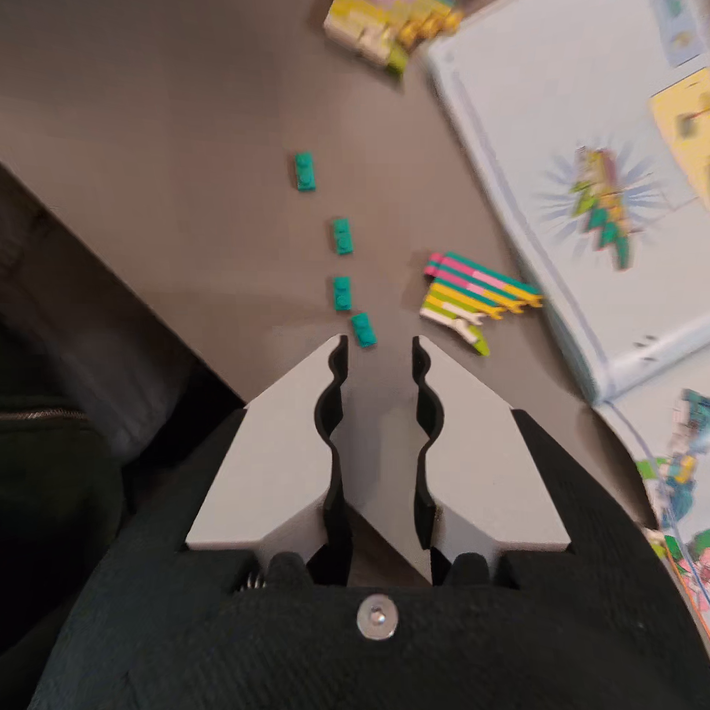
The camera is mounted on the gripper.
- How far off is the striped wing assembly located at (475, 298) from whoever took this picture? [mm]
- Close to 170 mm.
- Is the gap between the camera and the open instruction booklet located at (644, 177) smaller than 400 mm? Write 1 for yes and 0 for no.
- 1
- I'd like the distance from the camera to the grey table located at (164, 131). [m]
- 0.180 m or so.
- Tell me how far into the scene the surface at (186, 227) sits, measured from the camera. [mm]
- Its depth is about 181 mm.
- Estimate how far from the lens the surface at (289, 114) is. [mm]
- 177 mm from the camera.
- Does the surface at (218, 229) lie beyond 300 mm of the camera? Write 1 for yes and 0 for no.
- 0
